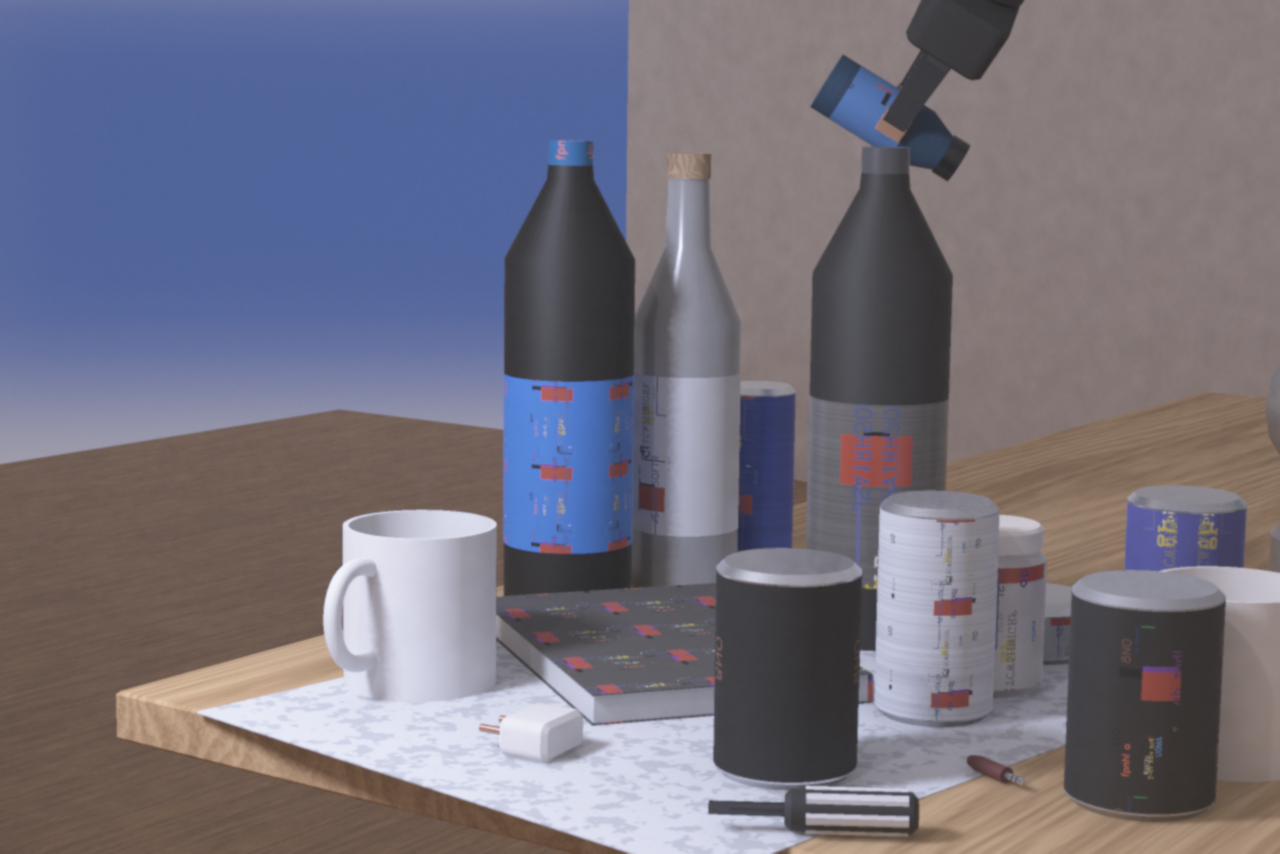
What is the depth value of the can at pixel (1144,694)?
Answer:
Roughly 1.10 m
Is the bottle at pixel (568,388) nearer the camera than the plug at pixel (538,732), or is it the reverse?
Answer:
The plug
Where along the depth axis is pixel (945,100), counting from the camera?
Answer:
Roughly 5.86 m
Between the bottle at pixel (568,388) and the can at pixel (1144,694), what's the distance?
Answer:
Roughly 0.52 m
